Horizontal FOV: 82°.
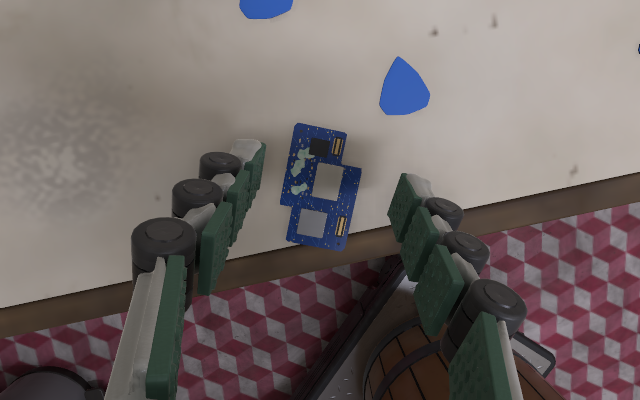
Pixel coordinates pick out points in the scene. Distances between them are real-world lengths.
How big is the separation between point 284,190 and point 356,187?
39mm

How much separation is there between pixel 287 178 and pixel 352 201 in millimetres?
37

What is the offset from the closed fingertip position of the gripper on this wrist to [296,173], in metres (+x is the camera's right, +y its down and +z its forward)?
(-0.016, -0.013, 0.045)

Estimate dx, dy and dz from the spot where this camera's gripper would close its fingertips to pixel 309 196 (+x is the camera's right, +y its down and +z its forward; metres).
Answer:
(-0.009, -0.001, 0.048)

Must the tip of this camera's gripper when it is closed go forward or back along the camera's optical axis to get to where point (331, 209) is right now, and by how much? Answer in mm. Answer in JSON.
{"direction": "forward", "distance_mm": 49}

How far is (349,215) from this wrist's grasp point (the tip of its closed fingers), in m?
0.053

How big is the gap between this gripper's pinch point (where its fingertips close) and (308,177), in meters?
0.049

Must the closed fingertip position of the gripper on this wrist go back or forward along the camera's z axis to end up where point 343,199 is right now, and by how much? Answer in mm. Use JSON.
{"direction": "forward", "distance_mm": 49}

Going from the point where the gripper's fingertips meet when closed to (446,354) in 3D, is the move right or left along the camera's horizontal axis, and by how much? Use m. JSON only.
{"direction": "right", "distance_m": 0.032}

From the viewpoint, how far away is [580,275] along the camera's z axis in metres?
1.041

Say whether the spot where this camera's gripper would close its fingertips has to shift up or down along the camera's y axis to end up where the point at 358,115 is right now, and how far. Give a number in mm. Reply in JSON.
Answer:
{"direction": "up", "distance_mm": 44}

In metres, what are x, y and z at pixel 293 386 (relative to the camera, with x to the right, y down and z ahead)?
(-0.077, 0.540, 1.059)

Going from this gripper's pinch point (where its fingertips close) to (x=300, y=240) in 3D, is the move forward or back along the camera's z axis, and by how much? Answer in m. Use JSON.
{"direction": "forward", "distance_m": 0.052}

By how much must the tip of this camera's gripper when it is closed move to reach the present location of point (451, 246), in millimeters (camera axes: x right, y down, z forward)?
(37, 15, -35)

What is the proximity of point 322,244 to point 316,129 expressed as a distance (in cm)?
6.2

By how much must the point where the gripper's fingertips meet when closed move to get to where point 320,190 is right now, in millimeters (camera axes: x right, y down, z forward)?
(-3, -4, 46)

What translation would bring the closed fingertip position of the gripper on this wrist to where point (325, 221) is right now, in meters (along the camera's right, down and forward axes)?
(-0.001, 0.012, 0.049)

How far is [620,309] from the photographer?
3.493ft

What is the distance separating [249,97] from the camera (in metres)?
0.189

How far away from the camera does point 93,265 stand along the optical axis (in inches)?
7.86
